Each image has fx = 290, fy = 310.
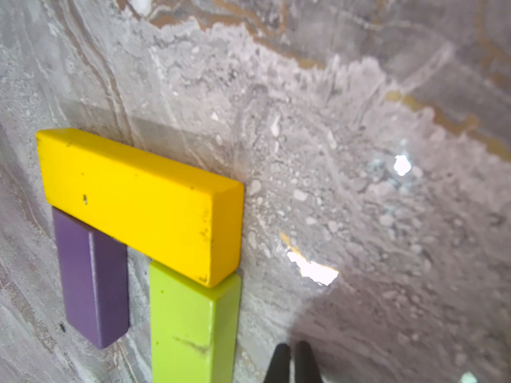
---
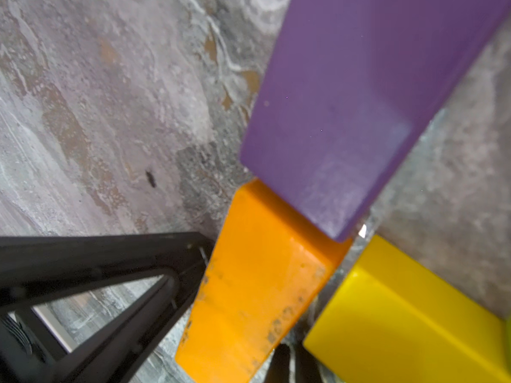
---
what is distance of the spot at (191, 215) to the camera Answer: 10.6 cm.
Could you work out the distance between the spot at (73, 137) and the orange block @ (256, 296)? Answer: 11.2 cm.
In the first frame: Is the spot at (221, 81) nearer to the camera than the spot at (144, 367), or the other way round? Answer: The spot at (221, 81).
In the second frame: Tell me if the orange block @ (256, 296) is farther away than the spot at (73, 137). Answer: No.
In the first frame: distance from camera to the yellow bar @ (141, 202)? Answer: 9.7 cm.
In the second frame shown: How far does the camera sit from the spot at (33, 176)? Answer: 18.2 cm.
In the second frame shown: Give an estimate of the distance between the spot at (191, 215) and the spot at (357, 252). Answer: 6.0 cm.
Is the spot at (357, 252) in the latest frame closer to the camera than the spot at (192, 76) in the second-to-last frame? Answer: Yes.
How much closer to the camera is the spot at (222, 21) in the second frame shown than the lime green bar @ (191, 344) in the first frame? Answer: 2.9 cm.
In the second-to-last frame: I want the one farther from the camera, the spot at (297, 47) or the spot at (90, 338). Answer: The spot at (90, 338).
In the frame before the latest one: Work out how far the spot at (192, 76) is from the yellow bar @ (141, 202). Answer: 4.1 cm.
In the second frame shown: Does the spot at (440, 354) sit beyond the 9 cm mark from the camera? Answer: No.
